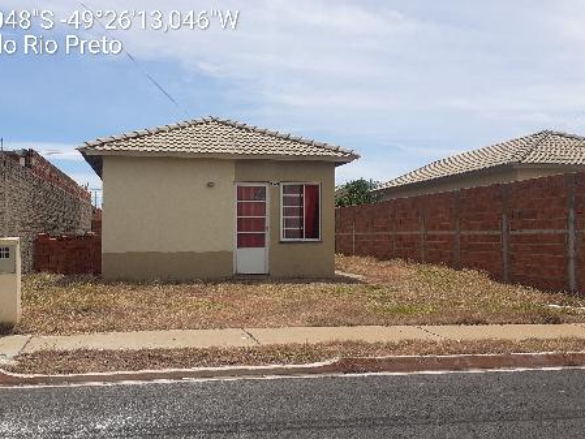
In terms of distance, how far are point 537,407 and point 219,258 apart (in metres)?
11.0

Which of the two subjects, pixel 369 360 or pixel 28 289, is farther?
pixel 28 289

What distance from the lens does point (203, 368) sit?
7.66m

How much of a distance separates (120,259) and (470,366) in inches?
390

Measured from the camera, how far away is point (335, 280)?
16.6 metres

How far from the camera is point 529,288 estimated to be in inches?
583

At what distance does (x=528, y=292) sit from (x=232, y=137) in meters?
7.57

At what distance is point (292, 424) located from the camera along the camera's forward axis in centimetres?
567

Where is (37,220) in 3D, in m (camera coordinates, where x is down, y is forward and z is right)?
(0.03, 19.11, -6.71)

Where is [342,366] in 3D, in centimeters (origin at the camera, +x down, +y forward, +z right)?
(157, 787, 53)

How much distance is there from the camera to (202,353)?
27.1 ft

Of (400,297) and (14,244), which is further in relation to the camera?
(400,297)

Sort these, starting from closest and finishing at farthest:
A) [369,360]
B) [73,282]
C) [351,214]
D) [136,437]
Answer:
[136,437] < [369,360] < [73,282] < [351,214]

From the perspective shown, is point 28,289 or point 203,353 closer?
point 203,353

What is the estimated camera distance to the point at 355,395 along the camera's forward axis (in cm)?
671

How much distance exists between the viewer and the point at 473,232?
18.2 meters

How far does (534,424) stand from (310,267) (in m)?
11.4

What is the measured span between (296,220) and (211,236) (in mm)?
2013

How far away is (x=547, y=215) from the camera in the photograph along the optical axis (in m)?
14.6

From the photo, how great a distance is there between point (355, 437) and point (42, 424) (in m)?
2.41

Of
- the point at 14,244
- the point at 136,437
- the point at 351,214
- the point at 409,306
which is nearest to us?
the point at 136,437

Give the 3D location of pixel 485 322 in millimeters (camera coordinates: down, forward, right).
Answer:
(1525, 10996, 2855)

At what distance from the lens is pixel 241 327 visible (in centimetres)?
1036
